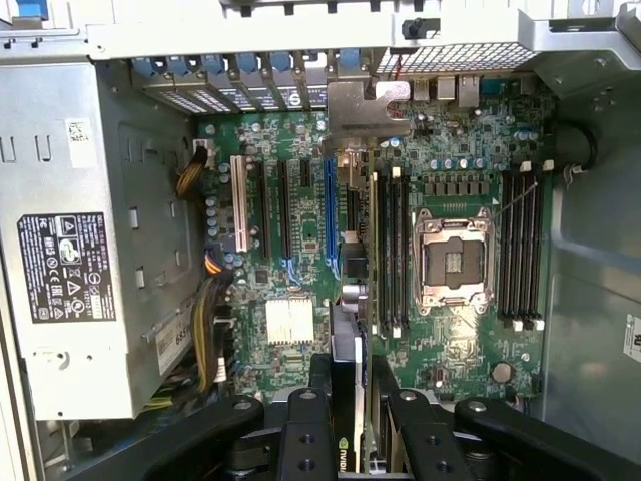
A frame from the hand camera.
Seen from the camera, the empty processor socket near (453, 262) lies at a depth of 37.1 centimeters.
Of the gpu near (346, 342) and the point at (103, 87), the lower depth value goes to the gpu near (346, 342).
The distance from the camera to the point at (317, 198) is 36.3 centimeters.
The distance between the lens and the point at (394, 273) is 37.0 centimeters.
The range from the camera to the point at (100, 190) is 22.0 centimeters.
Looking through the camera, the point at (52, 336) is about 23.4 centimeters away.
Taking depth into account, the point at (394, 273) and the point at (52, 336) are 26.7 centimeters apart.
